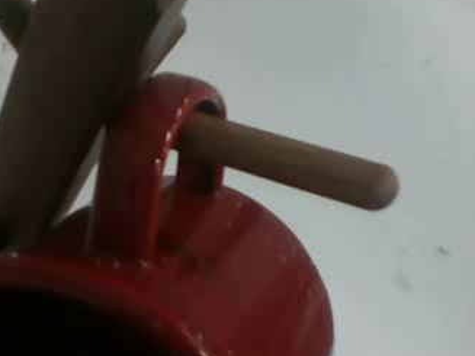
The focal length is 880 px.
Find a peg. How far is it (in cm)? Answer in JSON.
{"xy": [295, 166], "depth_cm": 17.2}
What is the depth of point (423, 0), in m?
0.65
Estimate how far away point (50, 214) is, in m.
0.22
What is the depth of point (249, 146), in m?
0.18
